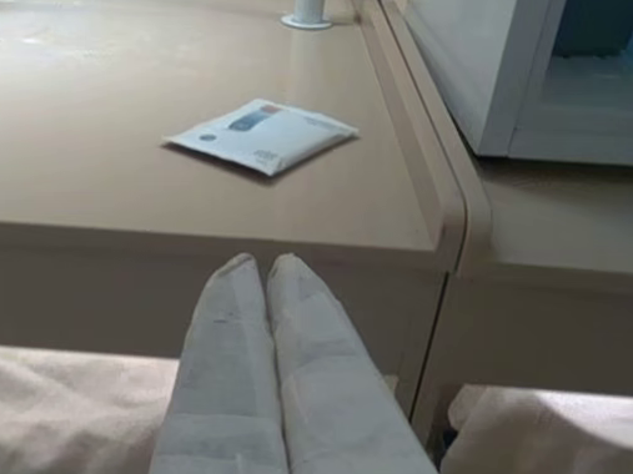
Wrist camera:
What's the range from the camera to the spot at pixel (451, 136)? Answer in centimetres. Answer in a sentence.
The z-distance from the camera to the spot at pixel (451, 136) is 60.9 cm.

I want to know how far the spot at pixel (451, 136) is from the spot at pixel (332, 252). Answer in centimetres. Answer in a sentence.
The 3D distance between the spot at pixel (451, 136) and the spot at pixel (332, 252) comes to 15.5 cm.

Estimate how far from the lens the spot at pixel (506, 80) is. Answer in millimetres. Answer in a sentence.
The spot at pixel (506, 80) has a depth from the camera of 587 mm.

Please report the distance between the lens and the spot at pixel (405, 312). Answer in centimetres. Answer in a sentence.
The spot at pixel (405, 312) sits 54.2 cm from the camera.

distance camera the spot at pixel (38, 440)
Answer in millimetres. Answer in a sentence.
From the lens, the spot at pixel (38, 440) is about 751 mm away.

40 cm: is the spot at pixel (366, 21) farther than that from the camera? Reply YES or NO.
YES.

